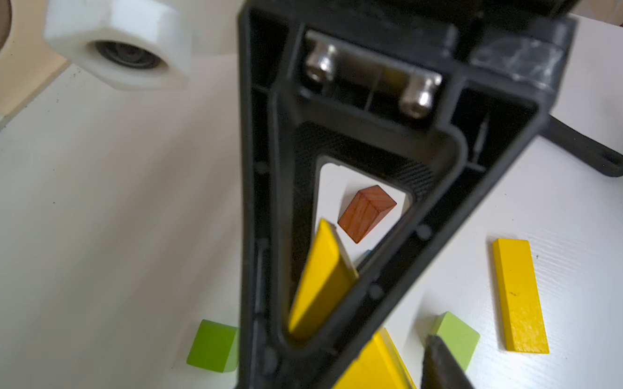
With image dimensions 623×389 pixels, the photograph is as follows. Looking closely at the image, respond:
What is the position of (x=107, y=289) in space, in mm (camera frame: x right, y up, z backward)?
(-182, -80, -321)

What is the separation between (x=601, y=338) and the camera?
248mm

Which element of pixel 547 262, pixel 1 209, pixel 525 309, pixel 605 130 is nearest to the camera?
pixel 525 309

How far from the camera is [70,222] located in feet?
1.158

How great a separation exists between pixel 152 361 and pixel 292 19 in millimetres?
307

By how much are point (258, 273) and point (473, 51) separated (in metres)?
0.063

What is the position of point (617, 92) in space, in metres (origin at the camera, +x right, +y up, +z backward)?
(0.388, 0.120, -0.341)

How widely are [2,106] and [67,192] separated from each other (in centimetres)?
17.1

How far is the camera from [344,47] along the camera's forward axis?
0.196 feet

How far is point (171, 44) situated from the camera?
3.61 inches

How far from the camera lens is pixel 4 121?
43.0 centimetres

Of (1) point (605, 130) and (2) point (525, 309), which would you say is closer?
(2) point (525, 309)

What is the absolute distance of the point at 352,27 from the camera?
59mm

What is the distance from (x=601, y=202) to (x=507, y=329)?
17.3 centimetres

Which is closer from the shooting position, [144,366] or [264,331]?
[264,331]

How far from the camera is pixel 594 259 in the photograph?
27.2 cm

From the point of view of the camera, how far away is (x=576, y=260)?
27.3 cm
